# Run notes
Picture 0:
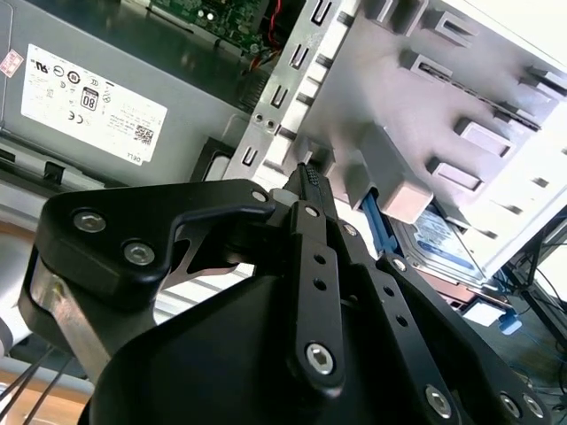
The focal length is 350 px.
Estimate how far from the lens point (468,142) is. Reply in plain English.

I'd say 357 mm.

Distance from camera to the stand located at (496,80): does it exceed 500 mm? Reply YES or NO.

NO.

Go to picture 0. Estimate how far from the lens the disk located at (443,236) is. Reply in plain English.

The camera is 325 mm from the disk located at (443,236).

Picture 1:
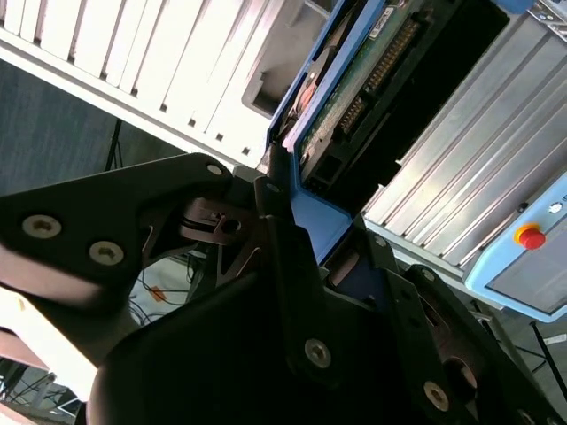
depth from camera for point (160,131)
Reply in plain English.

Close to 464 mm.

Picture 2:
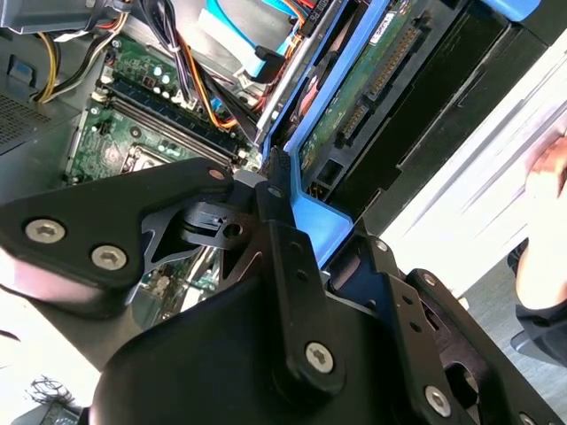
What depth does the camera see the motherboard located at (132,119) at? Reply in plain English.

351 mm, roughly.

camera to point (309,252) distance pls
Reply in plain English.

Around 90 mm.

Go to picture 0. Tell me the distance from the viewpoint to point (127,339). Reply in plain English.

The camera is 68 mm from point (127,339).

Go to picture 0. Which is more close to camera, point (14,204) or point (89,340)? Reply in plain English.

Point (89,340) sits closer.

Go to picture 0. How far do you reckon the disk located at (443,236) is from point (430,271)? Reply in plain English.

That's roughly 79 mm.

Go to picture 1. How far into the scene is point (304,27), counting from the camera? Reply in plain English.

Close to 390 mm.

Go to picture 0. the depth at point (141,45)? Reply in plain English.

209 mm.

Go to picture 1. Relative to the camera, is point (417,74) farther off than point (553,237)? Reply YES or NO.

NO.

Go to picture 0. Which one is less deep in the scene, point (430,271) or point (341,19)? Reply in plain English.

The nearer one is point (430,271).

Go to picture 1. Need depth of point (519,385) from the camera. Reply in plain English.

Looks like 89 mm.

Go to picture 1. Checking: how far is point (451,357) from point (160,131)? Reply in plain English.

Around 445 mm.

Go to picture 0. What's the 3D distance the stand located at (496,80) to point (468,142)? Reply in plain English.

Straight line: 63 mm.

